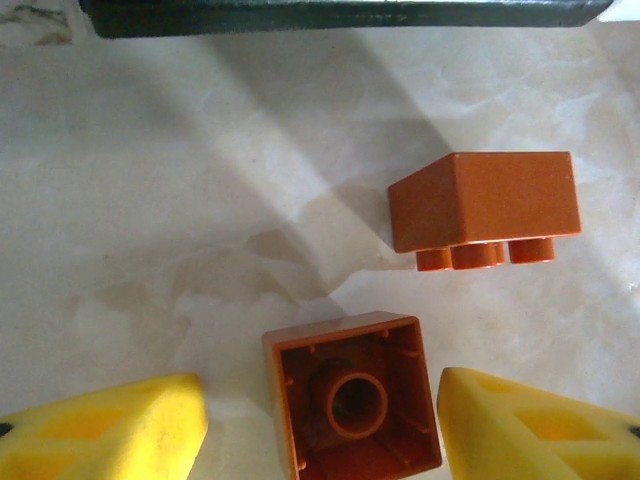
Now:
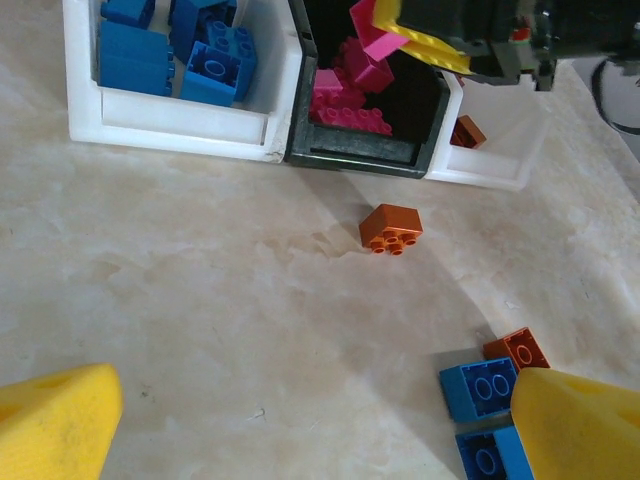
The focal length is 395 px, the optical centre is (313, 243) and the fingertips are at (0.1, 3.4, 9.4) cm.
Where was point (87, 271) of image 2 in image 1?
out of view
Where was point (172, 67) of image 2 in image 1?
out of view
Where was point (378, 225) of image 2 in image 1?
[438, 229]
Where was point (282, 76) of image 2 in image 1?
out of view
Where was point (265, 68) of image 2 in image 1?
out of view
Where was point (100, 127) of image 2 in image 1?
out of view
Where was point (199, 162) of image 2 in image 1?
out of view
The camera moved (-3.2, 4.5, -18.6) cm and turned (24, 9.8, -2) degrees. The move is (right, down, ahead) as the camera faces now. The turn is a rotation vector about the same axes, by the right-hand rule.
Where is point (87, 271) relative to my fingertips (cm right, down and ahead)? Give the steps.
In image 1: out of view, so can't triangulate
Depth by eye ~ 20.1 cm
Right of the camera = (x - centre x) * depth / focal length = (87 - 313) * 20.1 / 395 = -11.5 cm
Down from the camera = (y - centre y) * depth / focal length = (271 - 243) * 20.1 / 395 = 1.4 cm
Offset = (right, down, depth) - fingertips = (-11.5, 1.4, 20.1) - (0.1, 3.4, 9.4) = (-11.6, -2.0, 10.7) cm
Between the fingers? no
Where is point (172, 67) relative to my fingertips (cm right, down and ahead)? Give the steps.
In image 1: out of view, so can't triangulate
Depth by eye ~ 25.2 cm
Right of the camera = (x - centre x) * depth / focal length = (172 - 313) * 25.2 / 395 = -9.0 cm
Down from the camera = (y - centre y) * depth / focal length = (67 - 243) * 25.2 / 395 = -11.2 cm
Offset = (right, down, depth) - fingertips = (-9.0, -11.2, 25.2) - (0.1, 3.4, 9.4) = (-9.1, -14.6, 15.8) cm
Between the fingers? no
